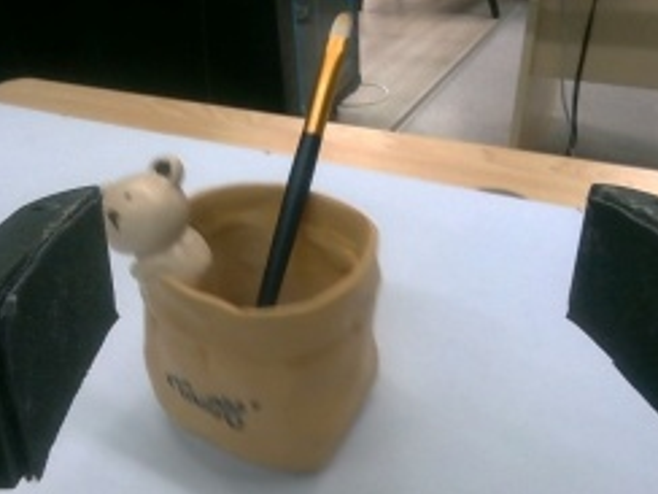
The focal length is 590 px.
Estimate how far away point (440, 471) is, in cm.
20.0
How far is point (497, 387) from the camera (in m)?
0.23
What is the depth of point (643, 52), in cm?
127.6
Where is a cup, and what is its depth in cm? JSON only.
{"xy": [262, 317], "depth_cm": 16.0}
